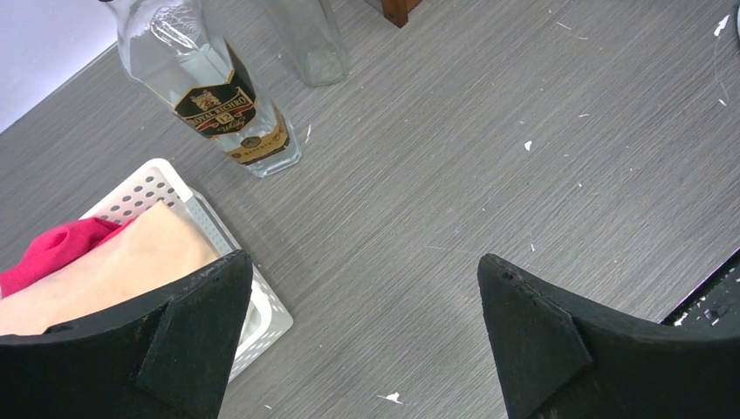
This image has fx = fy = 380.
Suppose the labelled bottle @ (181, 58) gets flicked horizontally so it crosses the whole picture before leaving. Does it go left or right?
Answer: Right.
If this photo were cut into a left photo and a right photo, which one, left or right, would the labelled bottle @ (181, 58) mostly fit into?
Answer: Left.
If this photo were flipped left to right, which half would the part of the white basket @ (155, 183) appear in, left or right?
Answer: Right.
